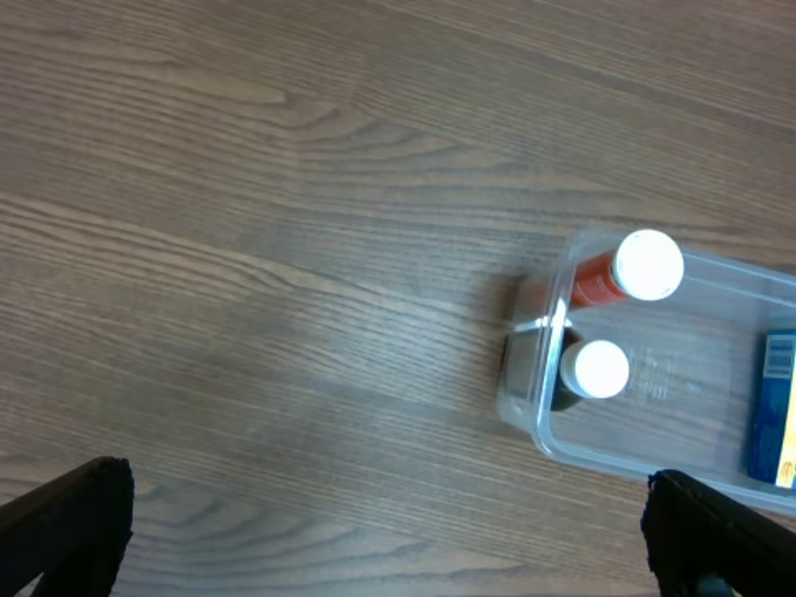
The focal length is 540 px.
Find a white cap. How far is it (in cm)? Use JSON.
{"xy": [592, 359], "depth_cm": 27.6}
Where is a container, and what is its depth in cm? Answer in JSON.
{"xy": [674, 423], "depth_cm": 40.0}
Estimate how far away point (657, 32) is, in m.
0.436
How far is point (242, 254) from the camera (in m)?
0.371
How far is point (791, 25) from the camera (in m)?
0.455
